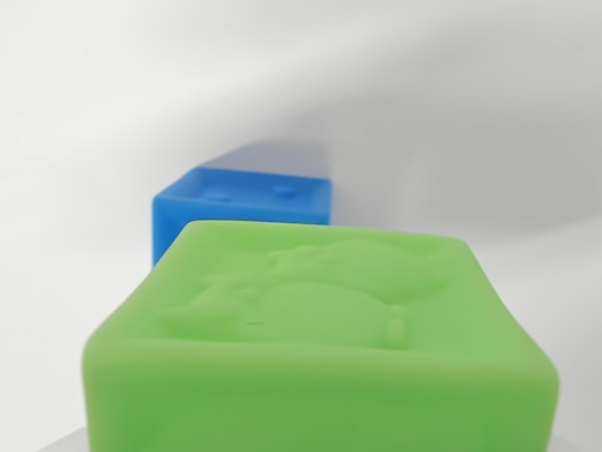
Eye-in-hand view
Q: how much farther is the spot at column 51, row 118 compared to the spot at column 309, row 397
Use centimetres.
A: 16
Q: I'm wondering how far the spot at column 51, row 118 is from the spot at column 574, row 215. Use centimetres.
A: 20
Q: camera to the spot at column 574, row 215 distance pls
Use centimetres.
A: 22
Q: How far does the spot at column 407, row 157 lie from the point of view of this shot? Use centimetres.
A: 22
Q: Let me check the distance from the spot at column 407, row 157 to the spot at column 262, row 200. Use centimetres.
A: 6
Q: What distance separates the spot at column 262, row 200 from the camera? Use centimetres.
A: 20
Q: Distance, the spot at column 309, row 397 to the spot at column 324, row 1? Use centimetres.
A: 17
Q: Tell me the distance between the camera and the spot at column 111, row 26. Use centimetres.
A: 22
